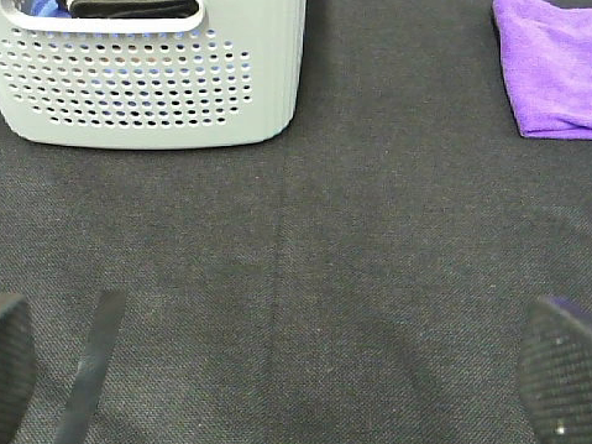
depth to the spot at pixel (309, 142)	46.7cm
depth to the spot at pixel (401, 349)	37.0cm
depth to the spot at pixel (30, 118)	44.1cm
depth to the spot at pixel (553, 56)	49.4cm
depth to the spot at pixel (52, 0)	42.5cm
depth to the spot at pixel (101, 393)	35.8cm
